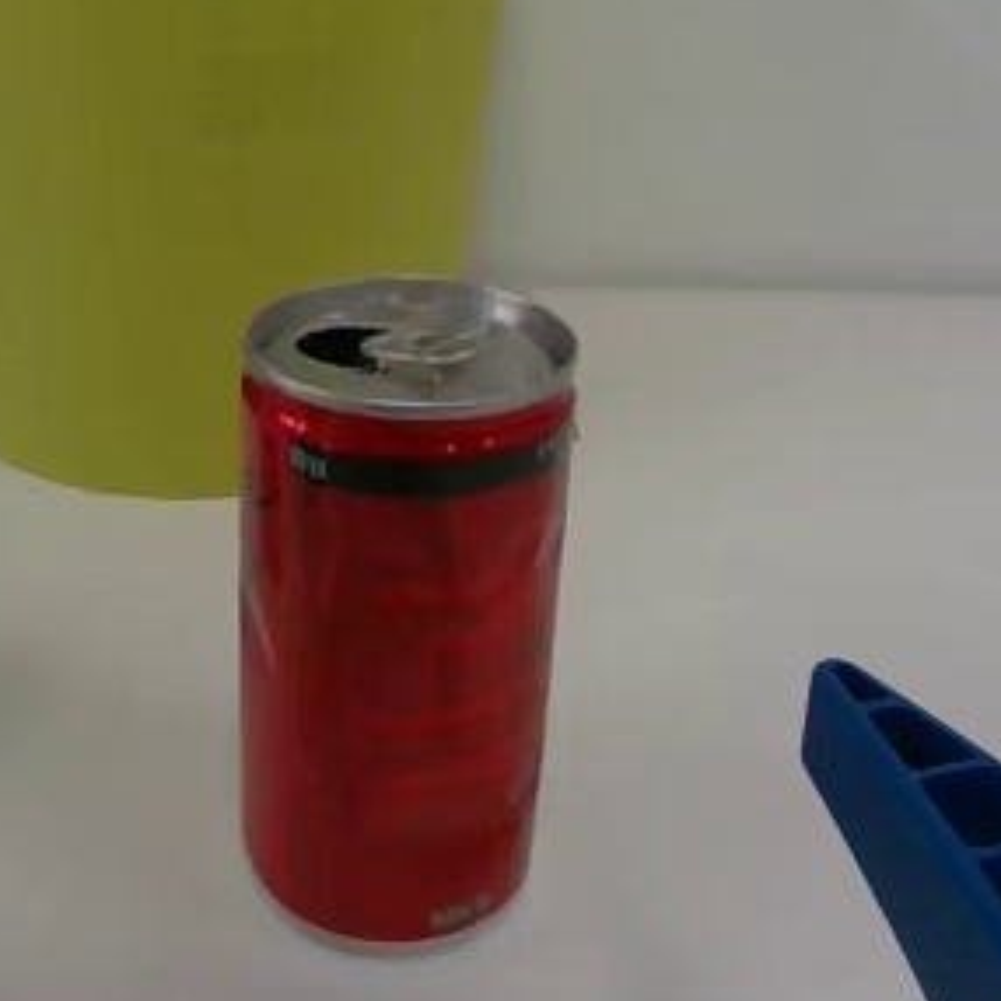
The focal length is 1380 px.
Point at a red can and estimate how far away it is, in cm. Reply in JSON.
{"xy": [407, 614], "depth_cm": 20.3}
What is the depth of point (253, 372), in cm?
20.8
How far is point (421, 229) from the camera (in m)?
0.388
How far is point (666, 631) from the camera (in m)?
0.326
